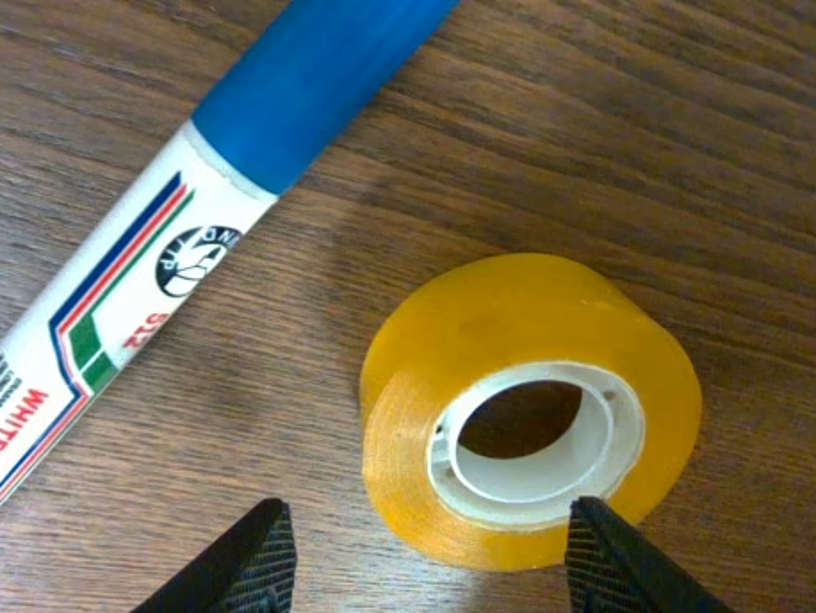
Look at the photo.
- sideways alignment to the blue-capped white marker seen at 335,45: Left by 1.1 cm.
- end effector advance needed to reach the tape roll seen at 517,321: 0.6 cm.
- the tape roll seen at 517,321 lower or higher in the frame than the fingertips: Higher.
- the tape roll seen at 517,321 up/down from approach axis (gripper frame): Up by 3.5 cm.
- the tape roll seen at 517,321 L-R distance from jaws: Right by 1.3 cm.
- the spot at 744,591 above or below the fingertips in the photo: Below.
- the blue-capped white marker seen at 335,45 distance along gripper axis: 0.5 cm.
